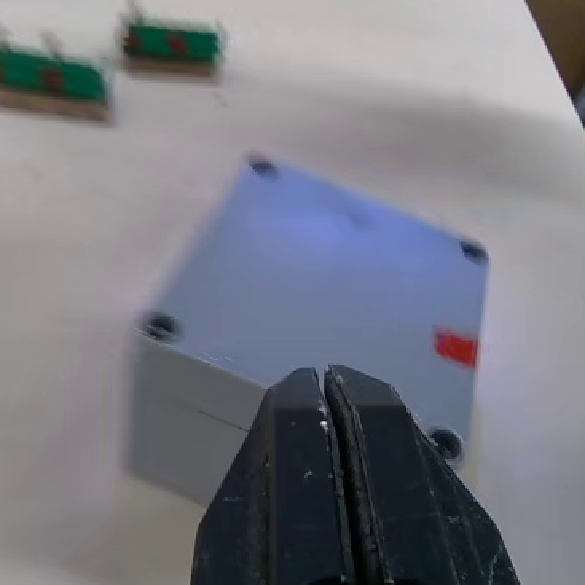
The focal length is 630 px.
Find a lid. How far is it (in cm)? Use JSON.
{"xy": [333, 274], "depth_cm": 15.4}
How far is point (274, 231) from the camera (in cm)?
16.0
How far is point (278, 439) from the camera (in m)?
0.07
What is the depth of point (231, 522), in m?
0.07
